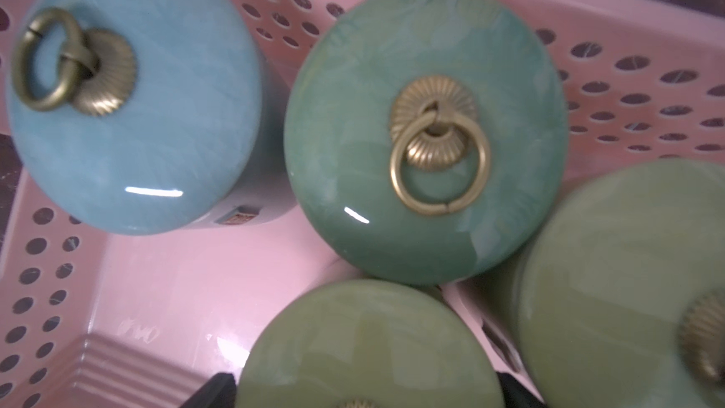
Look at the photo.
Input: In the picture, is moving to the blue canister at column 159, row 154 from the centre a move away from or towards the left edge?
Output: towards
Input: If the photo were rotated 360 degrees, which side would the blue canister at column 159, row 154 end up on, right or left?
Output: left
